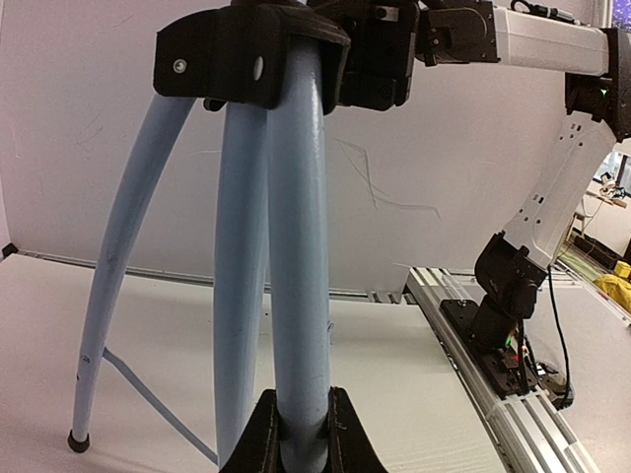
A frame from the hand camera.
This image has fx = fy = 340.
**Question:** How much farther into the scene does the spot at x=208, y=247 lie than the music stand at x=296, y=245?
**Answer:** About 0.440 meters

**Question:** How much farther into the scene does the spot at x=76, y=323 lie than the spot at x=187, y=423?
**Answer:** About 0.077 meters

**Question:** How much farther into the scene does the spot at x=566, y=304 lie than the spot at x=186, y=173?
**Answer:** About 0.094 meters

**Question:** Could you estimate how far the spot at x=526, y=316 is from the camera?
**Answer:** About 0.351 meters

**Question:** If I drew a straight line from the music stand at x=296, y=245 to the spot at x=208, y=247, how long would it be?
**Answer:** About 0.466 meters

